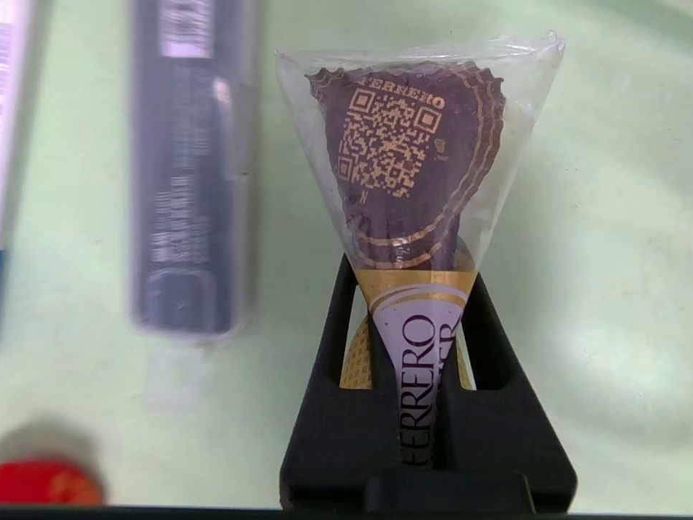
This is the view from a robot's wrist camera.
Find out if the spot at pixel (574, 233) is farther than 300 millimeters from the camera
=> no
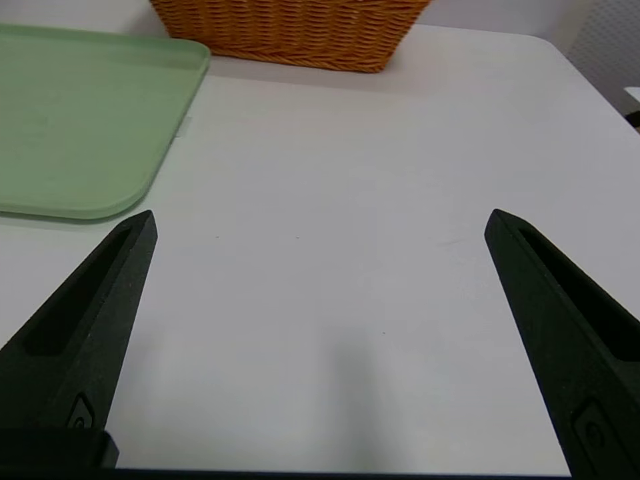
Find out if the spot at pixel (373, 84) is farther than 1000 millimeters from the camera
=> no
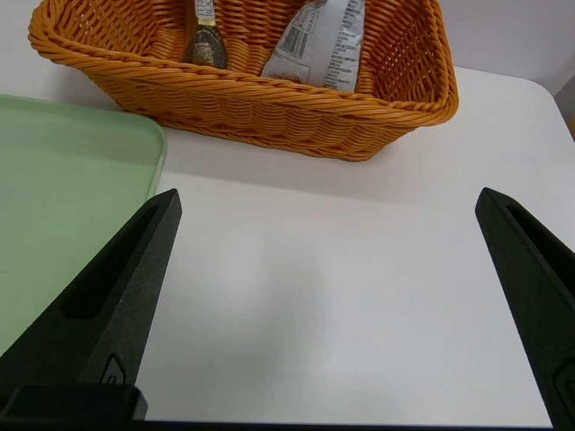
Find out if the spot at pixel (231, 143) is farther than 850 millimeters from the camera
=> no
